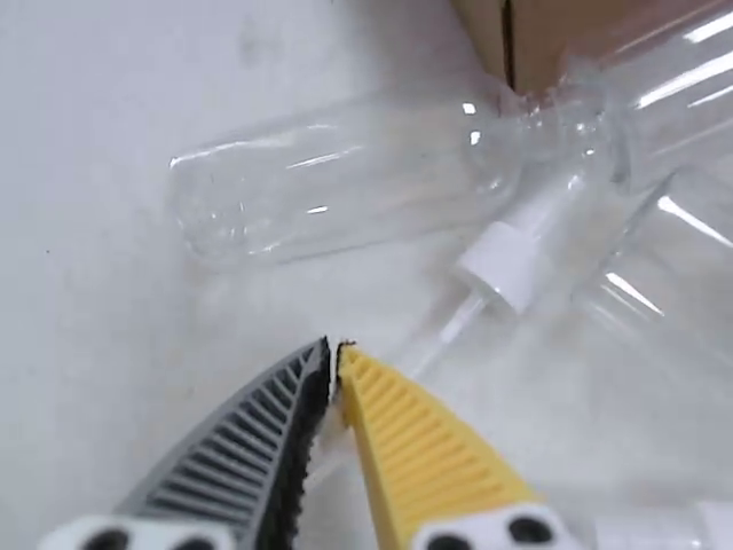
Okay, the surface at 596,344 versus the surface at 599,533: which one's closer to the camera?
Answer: The surface at 599,533
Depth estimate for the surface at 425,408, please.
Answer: 11.0cm
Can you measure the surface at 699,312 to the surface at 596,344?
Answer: 2.5cm
